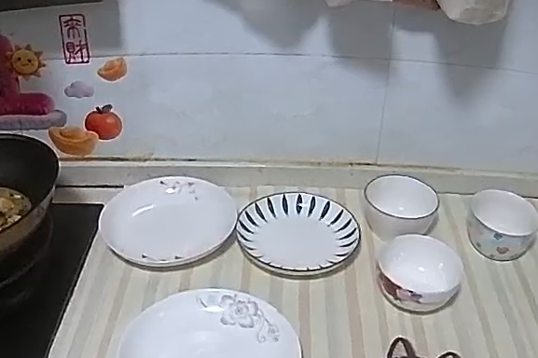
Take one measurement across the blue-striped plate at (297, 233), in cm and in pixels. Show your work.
Actual size ≈ 17.8 cm
Edge pixels: (237, 234), (359, 234)
Size in pixels = 359 − 237 = 122 px
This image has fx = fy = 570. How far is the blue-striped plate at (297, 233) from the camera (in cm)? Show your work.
Distance = focal length × actual size ÷ size in pixels = 570 × 17.8 ÷ 122 = 83.2 cm
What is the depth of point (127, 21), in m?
0.772
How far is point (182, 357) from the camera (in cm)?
66.1
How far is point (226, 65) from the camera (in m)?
0.813
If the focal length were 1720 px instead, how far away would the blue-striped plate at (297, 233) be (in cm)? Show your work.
Distance = focal length × actual size ÷ size in pixels = 1720 × 17.8 ÷ 122 = 251.0 cm
